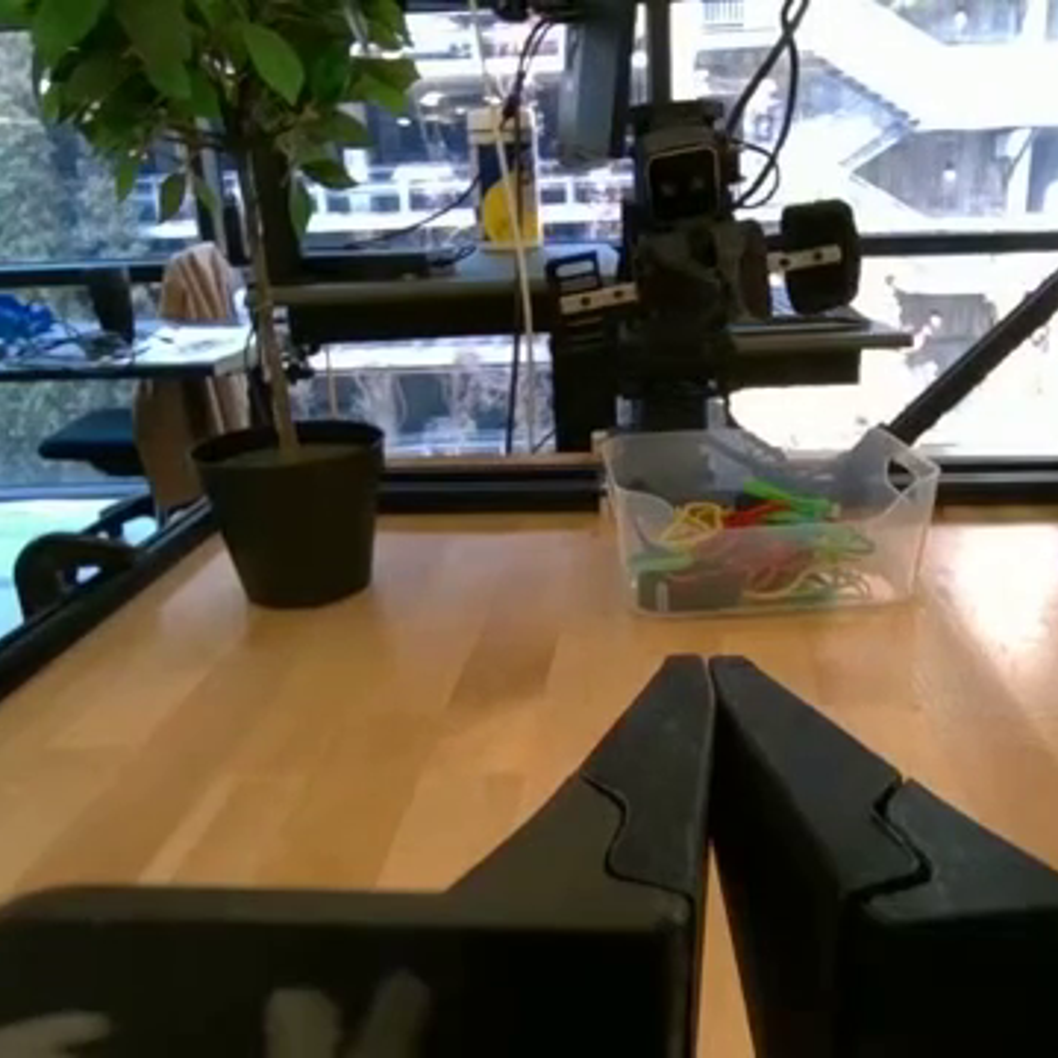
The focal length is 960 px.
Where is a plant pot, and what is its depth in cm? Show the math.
Position in the image: (292, 504)
Opposite edges: (221, 526), (373, 505)
Size in the image = √((373 − 221)² + (526 − 505)²) = 153 px
Physical size ≈ 9.2 cm
Distance = focal length × physical size ÷ size in the image = 960 × 9.2 ÷ 153 = 57.7 cm
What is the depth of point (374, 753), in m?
0.449
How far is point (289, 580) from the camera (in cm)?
59.7
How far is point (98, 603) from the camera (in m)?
0.600
